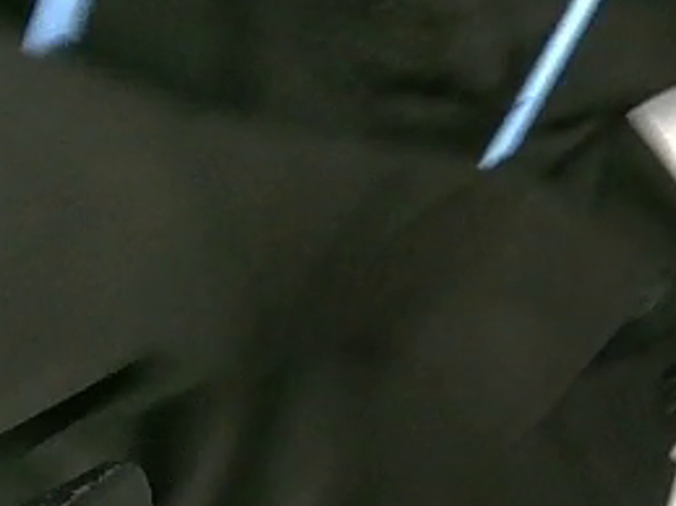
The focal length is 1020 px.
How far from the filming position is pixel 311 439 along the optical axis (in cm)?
24.7

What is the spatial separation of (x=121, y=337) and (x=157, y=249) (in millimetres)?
23

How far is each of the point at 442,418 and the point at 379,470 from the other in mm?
21

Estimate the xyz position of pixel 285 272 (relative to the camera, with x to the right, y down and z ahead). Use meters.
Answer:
(-0.011, 0.005, 0.232)

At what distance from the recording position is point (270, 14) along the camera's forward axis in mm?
226

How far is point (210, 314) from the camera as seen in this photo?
234 mm

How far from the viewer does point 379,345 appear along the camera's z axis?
23.9 centimetres

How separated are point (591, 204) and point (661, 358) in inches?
1.97

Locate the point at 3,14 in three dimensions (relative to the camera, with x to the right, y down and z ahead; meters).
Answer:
(-0.071, -0.050, 0.235)

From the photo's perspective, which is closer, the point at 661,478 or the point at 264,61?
the point at 264,61

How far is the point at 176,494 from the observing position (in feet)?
0.829

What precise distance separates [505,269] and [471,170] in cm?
2.4

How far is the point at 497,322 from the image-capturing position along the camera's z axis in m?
0.233

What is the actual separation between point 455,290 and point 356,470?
0.171 feet

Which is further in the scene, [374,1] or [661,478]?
[661,478]

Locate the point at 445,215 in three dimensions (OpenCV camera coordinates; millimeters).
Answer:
(24, -8, 229)

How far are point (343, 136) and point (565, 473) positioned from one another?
9.8 centimetres

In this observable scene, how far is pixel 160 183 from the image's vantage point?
22.8cm

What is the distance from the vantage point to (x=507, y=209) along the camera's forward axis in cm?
22.8

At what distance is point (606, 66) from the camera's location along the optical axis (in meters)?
0.226

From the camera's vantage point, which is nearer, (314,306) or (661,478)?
(314,306)
